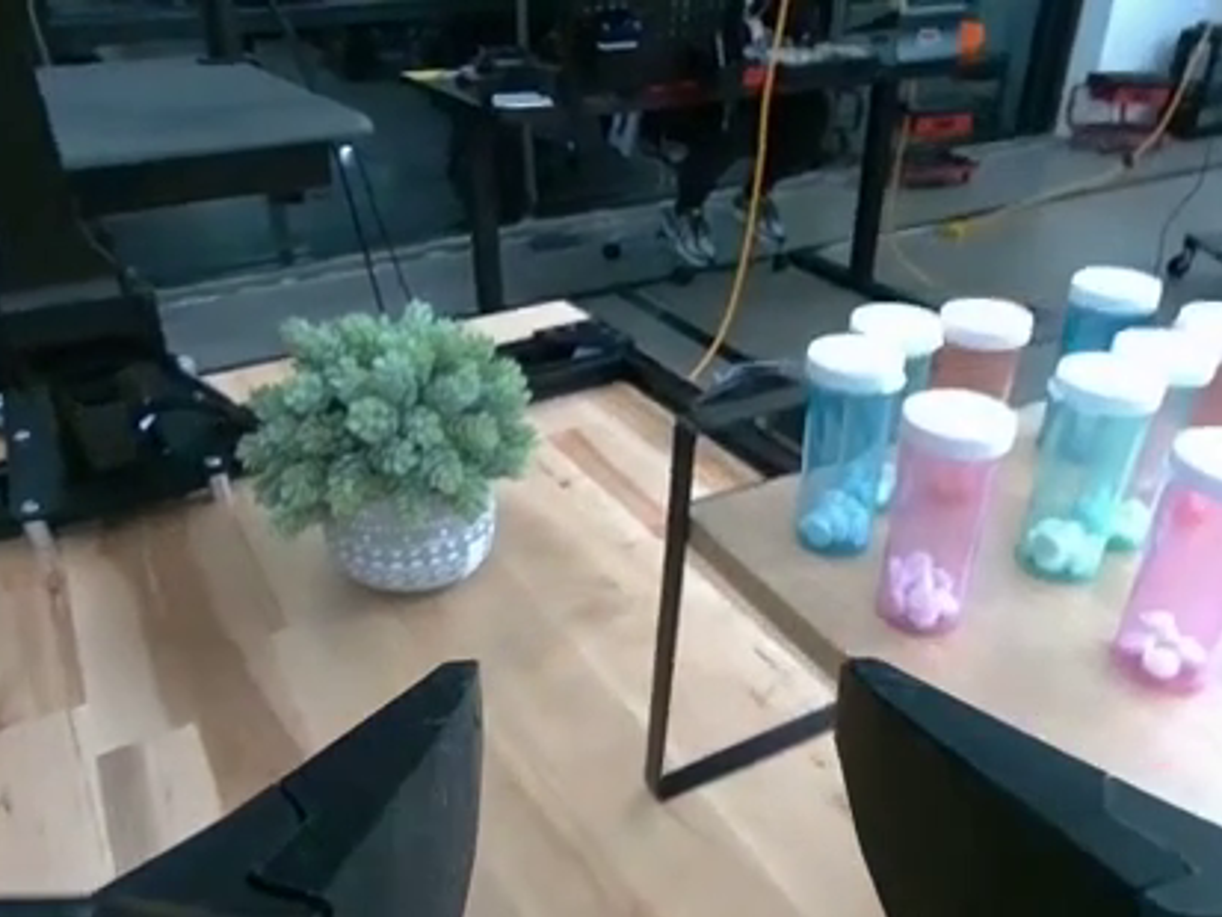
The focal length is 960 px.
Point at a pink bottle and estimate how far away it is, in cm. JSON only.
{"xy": [957, 424], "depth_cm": 22.9}
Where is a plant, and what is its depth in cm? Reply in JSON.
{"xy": [397, 427], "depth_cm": 45.4}
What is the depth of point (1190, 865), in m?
0.061
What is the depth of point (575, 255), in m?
3.558
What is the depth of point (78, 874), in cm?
37.3
